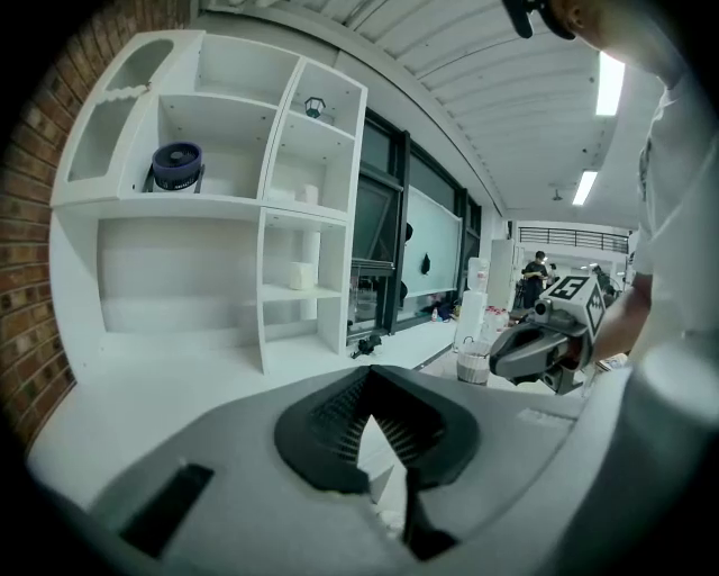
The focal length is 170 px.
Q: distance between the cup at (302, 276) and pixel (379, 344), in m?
1.097 m

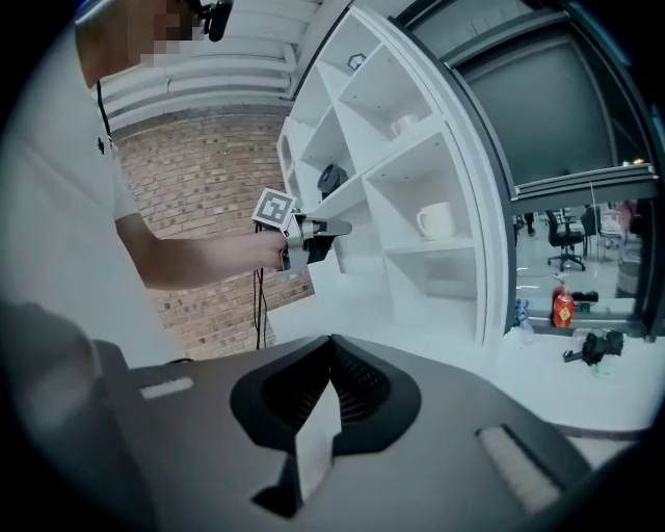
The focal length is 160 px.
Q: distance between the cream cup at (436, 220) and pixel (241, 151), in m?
1.418 m

